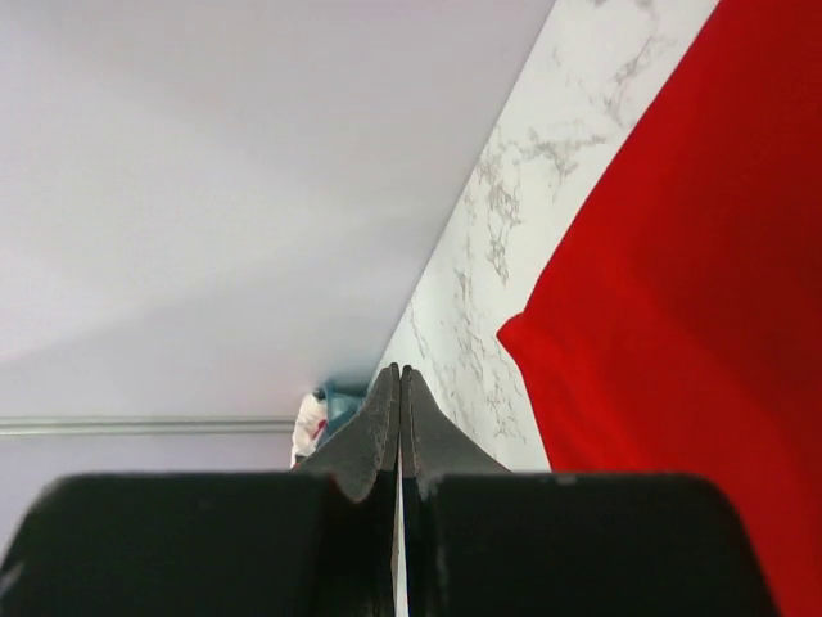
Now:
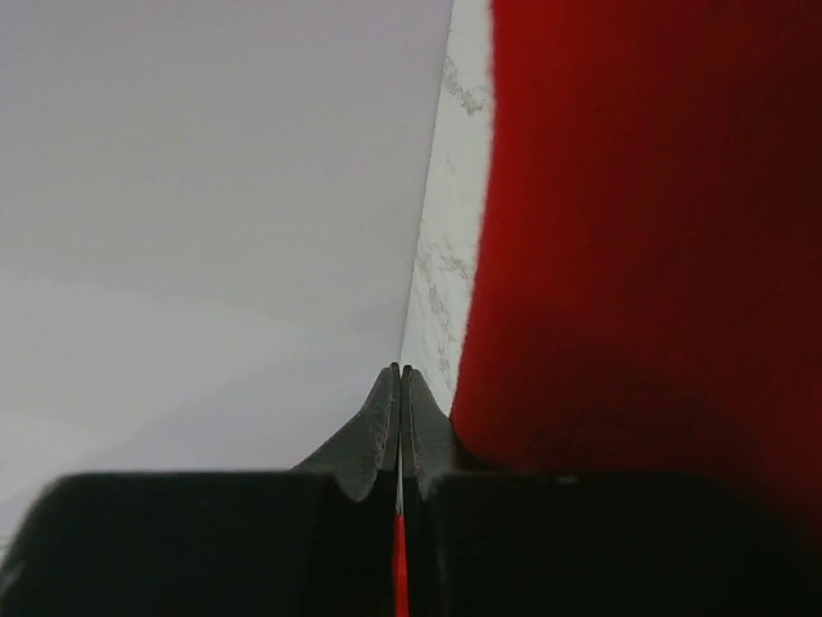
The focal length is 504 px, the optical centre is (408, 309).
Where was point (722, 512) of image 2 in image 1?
on the gripper
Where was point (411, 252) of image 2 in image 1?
[473, 159]
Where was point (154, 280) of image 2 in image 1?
[240, 130]
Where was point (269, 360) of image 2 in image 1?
[303, 252]
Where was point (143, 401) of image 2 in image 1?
[168, 273]
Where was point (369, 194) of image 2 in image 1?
[462, 86]
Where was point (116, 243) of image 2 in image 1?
[225, 78]
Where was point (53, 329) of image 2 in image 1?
[124, 162]
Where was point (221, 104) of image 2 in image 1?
out of view
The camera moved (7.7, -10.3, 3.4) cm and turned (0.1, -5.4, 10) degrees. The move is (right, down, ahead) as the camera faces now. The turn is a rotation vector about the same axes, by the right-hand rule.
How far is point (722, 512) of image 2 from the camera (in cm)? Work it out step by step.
In image 1: it moves with the camera, so can't triangulate
Depth ≈ 3.2 cm
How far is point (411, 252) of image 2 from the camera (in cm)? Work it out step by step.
In image 1: (473, 159)
Lens distortion: small
With the camera's turn undone = (473, 159) rotated by (-0.1, 5.4, -10) degrees = (494, 145)
Parallax in y = 145 − 252 = -107 px
Pixels from centre = 145 − 309 = -164 px
Depth = (focal length × move down − pixels from centre × move ahead) ÷ parallax = (504 × (-10.3) − (-164) × 3.4) ÷ (-107) = (-5191.2 − (-557.6)) ÷ (-107) = -4633.6 ÷ (-107) = 43.3 cm
